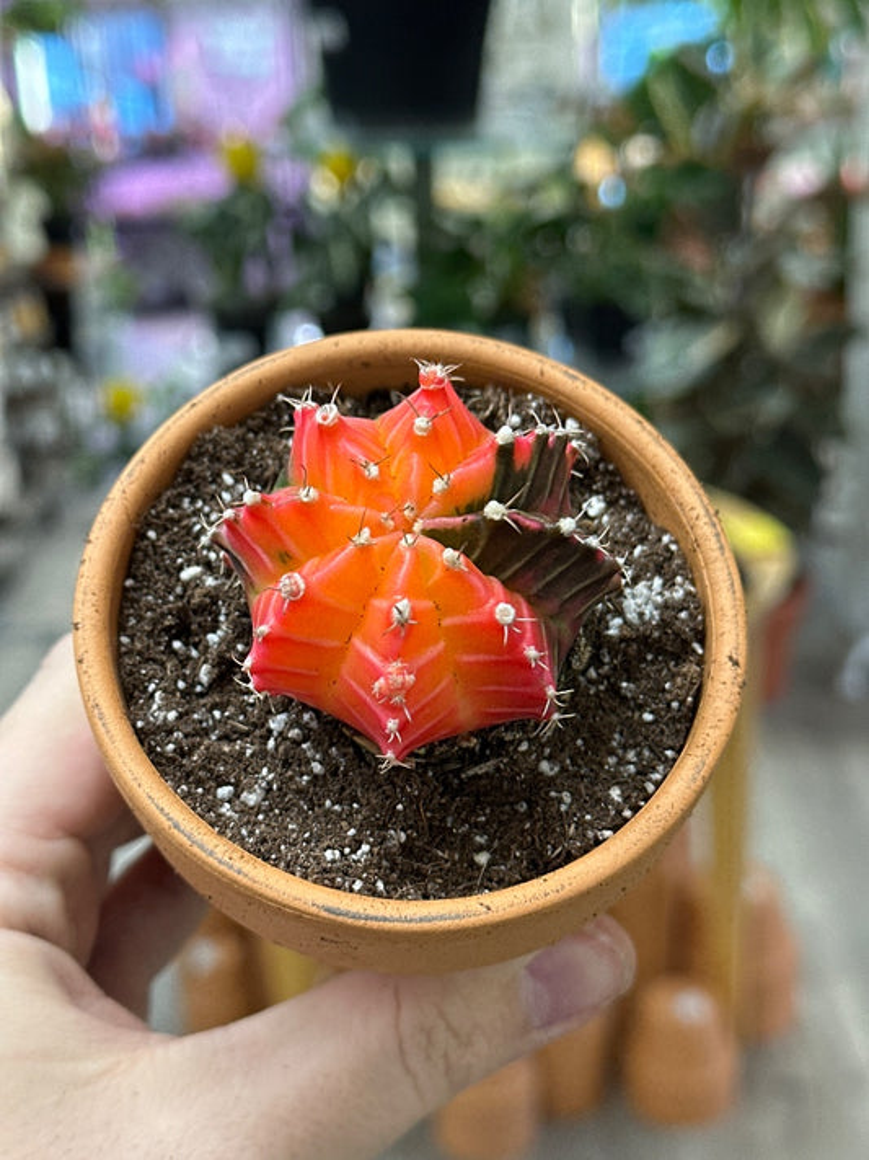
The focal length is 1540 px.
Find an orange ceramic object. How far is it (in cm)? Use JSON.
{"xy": [387, 917], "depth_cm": 19.7}
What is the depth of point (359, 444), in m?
0.206
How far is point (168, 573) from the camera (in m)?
0.226
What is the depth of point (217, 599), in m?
0.224
